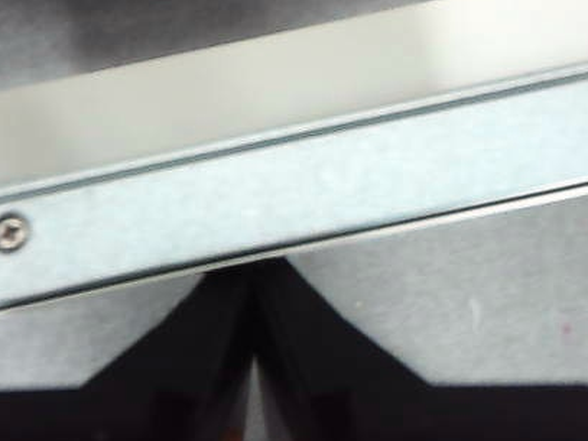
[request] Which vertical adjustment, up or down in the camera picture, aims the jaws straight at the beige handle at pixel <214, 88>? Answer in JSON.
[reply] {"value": "up"}
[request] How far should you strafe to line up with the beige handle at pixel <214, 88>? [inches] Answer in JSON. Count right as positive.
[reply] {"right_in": -0.4}
